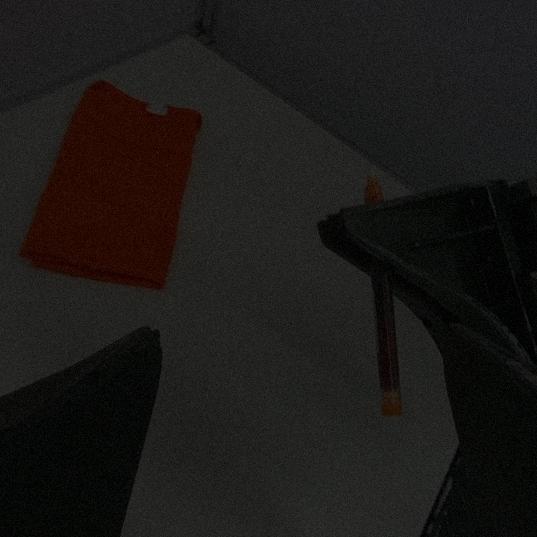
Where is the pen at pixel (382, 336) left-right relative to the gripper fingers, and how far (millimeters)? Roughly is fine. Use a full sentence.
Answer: The lateral shift required before the jaws line up with the pen at pixel (382, 336) is 37 millimetres right.
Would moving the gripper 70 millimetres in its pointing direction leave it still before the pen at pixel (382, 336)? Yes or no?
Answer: no
